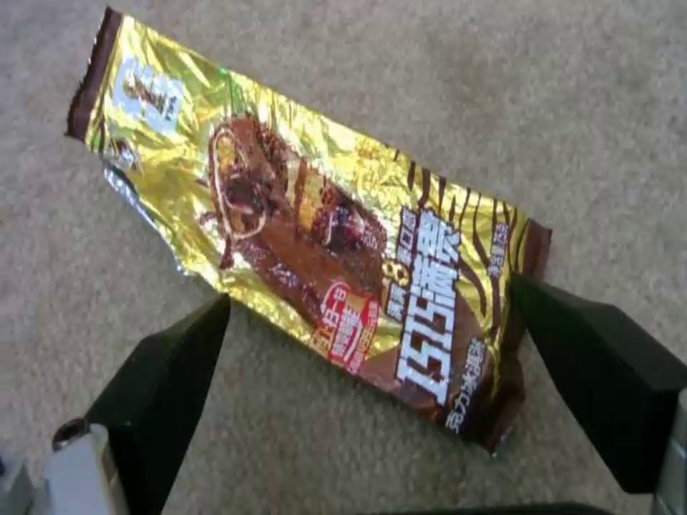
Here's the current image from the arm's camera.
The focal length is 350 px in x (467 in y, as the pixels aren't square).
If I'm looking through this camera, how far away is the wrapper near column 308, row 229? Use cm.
13.7

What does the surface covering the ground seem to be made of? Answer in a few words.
Carpet-like fabric

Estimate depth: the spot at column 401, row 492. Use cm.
11.9

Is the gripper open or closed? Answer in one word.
Open

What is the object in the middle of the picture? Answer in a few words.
A gold and brown snack wrapper

